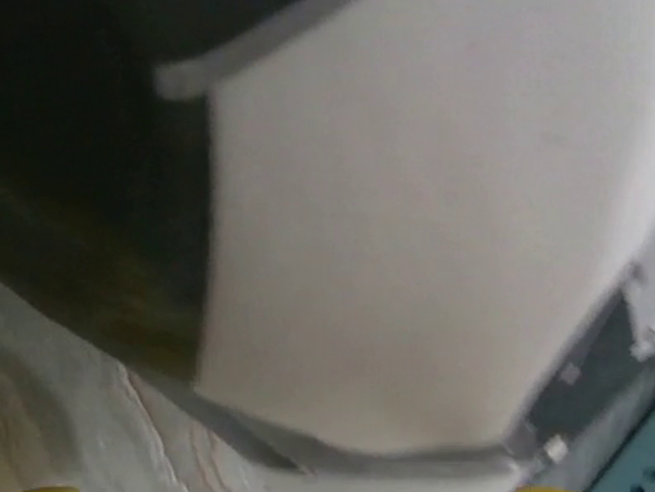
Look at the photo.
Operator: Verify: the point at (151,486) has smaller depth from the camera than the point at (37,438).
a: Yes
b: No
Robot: b
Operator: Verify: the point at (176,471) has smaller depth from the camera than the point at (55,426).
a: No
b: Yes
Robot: a
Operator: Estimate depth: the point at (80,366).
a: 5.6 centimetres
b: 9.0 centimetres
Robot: b
